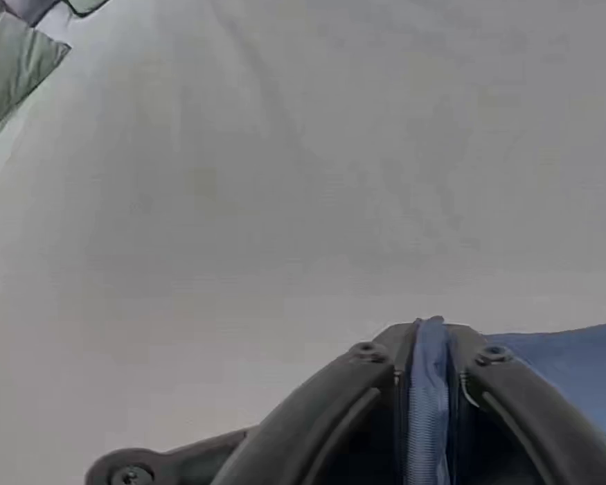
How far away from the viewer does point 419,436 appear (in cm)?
9.1

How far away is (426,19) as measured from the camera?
28.6 centimetres

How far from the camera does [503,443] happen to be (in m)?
0.069

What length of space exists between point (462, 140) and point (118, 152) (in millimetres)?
247

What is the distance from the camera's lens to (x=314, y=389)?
86mm

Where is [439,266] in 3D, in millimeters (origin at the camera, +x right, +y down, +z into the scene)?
(62, 12, 175)

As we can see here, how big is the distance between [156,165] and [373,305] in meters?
0.177

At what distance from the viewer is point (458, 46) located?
256 millimetres

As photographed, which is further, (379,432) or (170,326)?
(170,326)

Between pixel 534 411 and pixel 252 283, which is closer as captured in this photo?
pixel 534 411

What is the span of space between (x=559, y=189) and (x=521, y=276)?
0.058 meters

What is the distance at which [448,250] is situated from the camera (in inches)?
6.99

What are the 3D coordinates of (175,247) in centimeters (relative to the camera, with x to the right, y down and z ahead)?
(-7.3, 0.5, 22.3)

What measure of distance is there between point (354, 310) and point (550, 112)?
173 millimetres

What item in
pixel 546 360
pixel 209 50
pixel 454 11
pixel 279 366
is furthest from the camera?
pixel 209 50

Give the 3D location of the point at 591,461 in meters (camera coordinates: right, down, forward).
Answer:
(0.044, 0.042, 0.050)

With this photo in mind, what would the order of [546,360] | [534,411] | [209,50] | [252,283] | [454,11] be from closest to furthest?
[534,411]
[546,360]
[252,283]
[454,11]
[209,50]

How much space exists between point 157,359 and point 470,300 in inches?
6.03

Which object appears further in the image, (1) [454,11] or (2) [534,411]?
(1) [454,11]

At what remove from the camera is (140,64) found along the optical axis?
0.354 m

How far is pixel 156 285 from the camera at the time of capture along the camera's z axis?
21.3cm

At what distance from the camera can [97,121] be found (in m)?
0.318

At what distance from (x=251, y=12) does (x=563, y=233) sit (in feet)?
1.163
